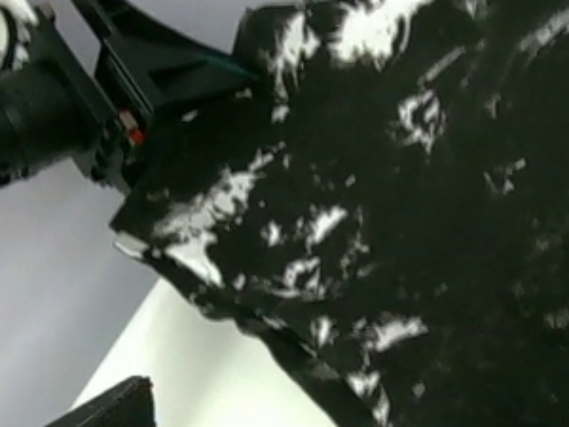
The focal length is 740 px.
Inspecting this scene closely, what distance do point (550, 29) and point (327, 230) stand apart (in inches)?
5.57

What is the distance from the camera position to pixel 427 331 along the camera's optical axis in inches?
10.58

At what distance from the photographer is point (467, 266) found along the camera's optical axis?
0.935ft

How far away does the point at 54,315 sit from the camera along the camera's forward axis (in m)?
0.59

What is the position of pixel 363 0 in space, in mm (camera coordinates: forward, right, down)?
(416, 44, -115)

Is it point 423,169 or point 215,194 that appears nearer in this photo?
point 423,169

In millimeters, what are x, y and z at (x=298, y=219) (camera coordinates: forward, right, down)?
(399, 8, 4)

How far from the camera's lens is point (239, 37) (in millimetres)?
491

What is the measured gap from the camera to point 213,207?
0.45 m

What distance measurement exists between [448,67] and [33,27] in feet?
0.76

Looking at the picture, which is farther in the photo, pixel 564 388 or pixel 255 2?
pixel 255 2

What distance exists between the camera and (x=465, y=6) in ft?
1.22

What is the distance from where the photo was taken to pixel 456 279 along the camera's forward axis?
0.931 feet

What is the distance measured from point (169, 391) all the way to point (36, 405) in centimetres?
18.9

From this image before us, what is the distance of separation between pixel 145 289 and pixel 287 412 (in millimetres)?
262

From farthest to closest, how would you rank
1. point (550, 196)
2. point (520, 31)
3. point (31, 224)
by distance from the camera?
point (31, 224) → point (520, 31) → point (550, 196)

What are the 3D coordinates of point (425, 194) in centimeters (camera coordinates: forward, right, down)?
(33.6, 6.5, -0.8)

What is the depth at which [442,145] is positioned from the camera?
1.105 feet

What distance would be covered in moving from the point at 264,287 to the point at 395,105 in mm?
115

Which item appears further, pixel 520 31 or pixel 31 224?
pixel 31 224

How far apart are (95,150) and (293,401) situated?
18.4 centimetres

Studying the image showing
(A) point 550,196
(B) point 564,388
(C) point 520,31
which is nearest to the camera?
(B) point 564,388

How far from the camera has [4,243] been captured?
55.8 centimetres
